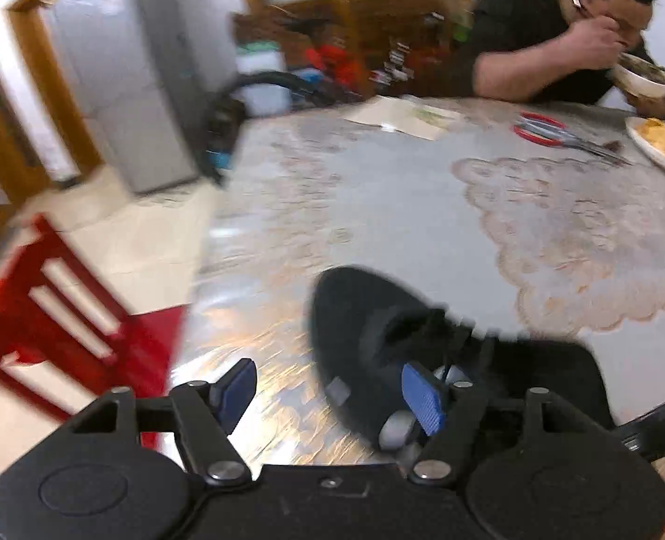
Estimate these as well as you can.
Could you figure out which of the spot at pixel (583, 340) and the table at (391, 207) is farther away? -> the table at (391, 207)
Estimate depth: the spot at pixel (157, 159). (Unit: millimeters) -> 1800 mm
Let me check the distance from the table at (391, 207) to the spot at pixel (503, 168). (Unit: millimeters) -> 171 mm
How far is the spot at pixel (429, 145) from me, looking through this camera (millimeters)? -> 455 mm
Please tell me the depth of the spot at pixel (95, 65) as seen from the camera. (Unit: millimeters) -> 1272 mm
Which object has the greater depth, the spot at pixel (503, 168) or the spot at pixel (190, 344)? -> the spot at pixel (503, 168)
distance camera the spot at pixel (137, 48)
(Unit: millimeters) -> 1289 mm
